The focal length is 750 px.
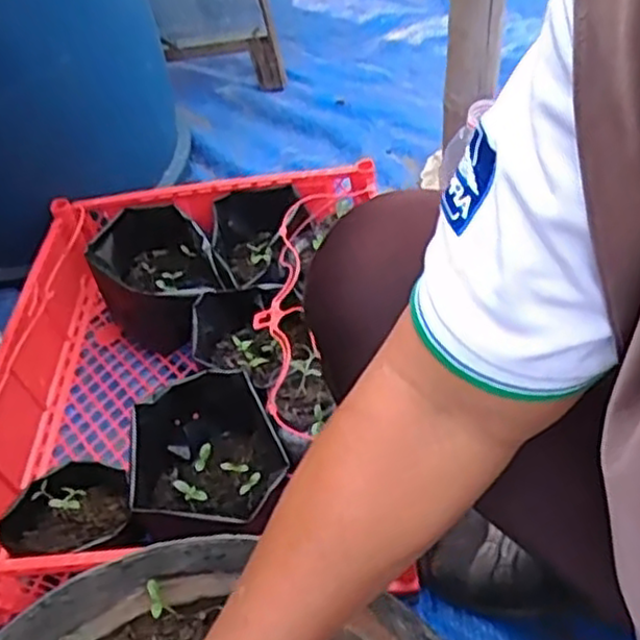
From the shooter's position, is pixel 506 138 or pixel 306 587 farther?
pixel 306 587

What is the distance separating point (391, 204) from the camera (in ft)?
1.35

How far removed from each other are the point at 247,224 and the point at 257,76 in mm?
398

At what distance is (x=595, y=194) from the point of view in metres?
0.23

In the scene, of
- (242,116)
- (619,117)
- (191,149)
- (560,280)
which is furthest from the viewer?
(242,116)

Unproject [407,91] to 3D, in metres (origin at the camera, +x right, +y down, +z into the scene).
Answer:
(0.150, -0.393, 1.294)

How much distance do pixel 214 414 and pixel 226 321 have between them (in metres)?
0.12

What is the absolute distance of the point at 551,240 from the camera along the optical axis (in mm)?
246

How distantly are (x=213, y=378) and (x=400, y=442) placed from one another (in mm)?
430

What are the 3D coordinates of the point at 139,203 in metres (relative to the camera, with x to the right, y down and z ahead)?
(-0.231, -0.148, 0.973)

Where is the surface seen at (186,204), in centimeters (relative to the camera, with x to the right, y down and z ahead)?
(-17.0, -14.6, 96.2)

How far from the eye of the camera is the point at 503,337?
273 mm

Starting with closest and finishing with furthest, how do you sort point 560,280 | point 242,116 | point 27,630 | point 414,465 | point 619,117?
point 619,117 < point 560,280 < point 414,465 < point 27,630 < point 242,116

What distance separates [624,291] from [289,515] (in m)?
0.18

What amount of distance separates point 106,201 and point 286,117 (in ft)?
1.25

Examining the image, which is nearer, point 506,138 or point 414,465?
point 506,138

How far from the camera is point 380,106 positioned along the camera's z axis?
1243 millimetres

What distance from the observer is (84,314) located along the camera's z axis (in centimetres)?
97.8

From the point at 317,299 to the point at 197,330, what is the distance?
445 millimetres

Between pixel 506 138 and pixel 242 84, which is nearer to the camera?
pixel 506 138

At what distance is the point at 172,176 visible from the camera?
3.740ft

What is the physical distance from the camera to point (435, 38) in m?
1.38

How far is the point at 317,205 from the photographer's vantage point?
86.9cm
